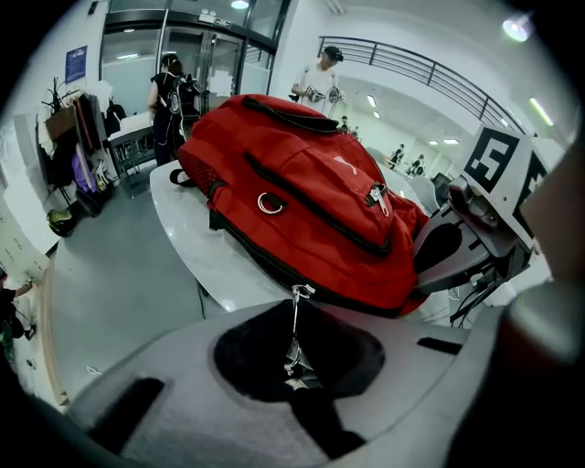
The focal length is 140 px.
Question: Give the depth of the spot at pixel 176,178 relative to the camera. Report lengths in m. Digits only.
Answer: 0.182

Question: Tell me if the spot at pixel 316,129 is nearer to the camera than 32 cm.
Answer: Yes

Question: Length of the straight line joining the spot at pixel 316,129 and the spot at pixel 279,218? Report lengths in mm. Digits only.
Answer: 162

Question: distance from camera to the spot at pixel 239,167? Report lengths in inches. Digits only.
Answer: 5.9

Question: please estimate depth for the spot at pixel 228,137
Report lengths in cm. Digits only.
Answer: 13.9

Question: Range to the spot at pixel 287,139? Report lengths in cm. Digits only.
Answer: 14.2

